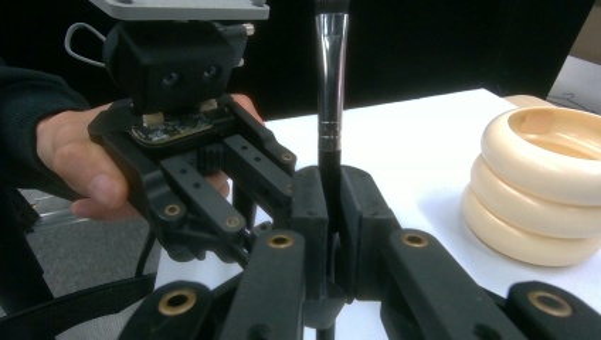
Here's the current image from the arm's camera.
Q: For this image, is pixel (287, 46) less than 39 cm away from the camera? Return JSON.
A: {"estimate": false}
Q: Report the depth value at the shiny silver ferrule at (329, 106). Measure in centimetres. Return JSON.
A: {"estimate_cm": 8.8}
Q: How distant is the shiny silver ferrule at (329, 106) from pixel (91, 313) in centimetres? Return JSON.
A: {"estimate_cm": 42.8}
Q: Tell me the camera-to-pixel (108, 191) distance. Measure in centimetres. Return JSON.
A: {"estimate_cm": 12.3}
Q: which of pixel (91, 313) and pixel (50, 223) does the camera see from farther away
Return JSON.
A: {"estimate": "pixel (50, 223)"}
